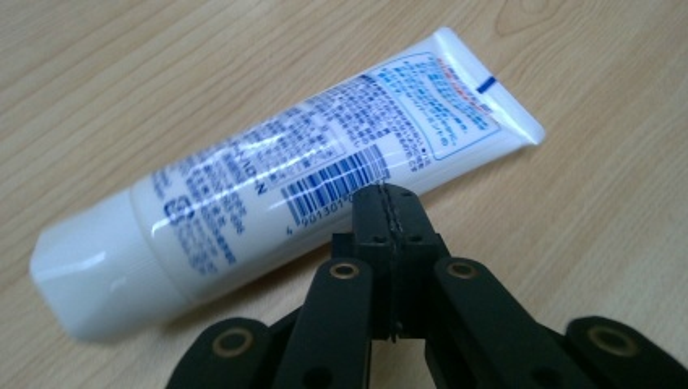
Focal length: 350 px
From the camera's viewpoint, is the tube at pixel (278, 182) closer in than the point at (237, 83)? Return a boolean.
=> true
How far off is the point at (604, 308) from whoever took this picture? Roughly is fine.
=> 5 in
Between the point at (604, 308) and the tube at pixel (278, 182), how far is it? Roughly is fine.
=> 4 in
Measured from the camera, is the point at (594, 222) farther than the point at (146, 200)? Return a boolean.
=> true
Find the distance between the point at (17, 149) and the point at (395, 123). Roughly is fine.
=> 6 in
